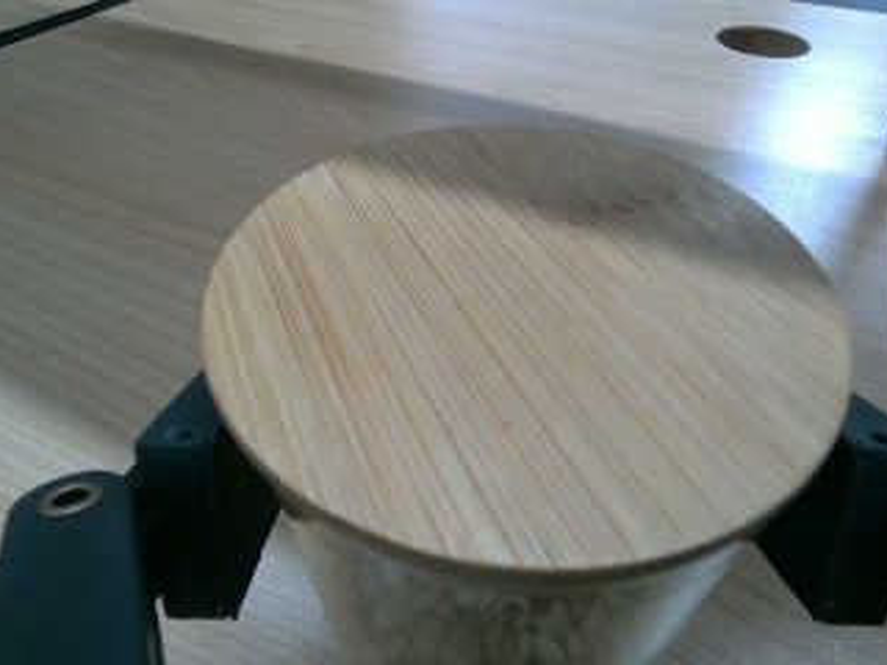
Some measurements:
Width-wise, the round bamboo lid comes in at 53 mm.
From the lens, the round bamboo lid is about 50 mm away.
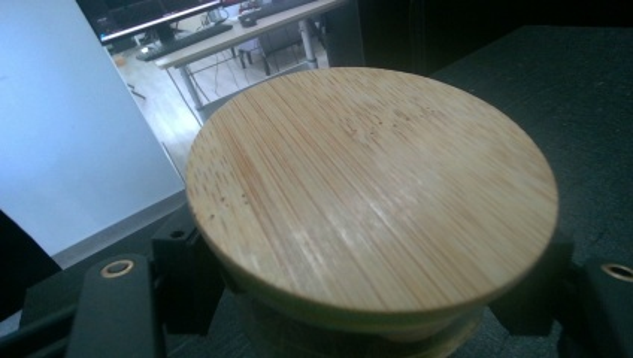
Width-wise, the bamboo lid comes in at 73 mm.
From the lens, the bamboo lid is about 66 mm away.
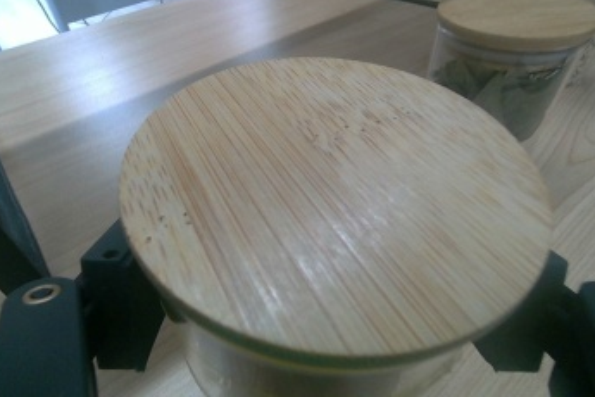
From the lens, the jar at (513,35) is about 154 mm away.
